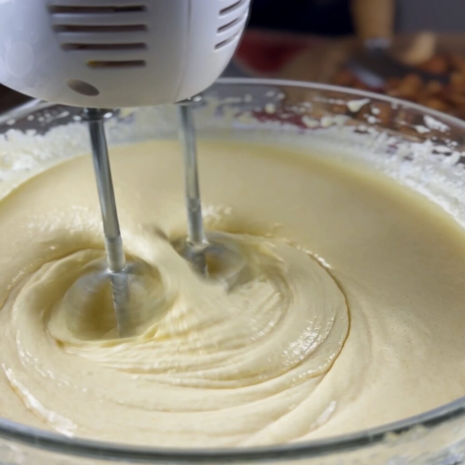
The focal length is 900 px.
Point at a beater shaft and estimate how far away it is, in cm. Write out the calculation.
Pixel: (110, 218)
Edge pixels: (93, 108), (124, 331)
Size in pixels = √((124 − 93)² + (331 − 108)²) = 225 px
Actual size ≈ 11.9 cm
Distance from the camera = focal length × actual size ÷ size in pixels = 900 × 11.9 ÷ 225 = 47.6 cm
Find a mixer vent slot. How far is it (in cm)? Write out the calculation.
Pixel: (95, 9)
Edge pixels: (48, 9), (145, 8)
Size in pixels = √((145 − 48)² + (9 − 8)²) = 97 px
Actual size ≈ 4.0 cm
Distance from the camera = focal length × actual size ÷ size in pixels = 900 × 4.0 ÷ 97 = 37.1 cm
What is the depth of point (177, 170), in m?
0.650
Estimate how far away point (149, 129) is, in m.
0.707
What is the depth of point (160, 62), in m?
0.397
